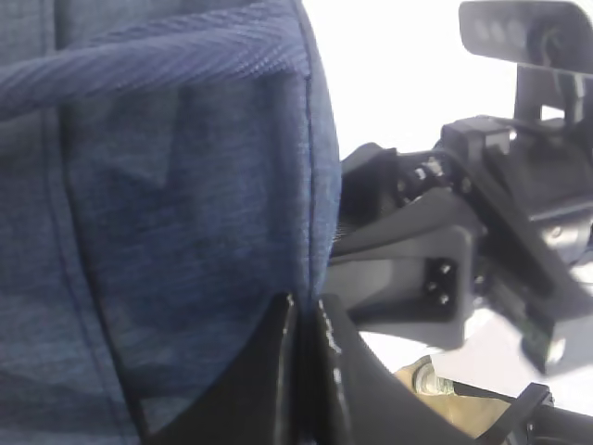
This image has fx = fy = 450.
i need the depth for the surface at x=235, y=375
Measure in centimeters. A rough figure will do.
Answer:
9 cm
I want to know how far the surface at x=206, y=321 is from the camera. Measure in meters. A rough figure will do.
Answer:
0.12 m
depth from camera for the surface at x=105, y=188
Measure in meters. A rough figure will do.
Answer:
0.11 m
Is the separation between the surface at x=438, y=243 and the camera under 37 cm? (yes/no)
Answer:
yes
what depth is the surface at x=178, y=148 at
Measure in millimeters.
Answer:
114 mm
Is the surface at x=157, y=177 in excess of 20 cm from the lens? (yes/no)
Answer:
no
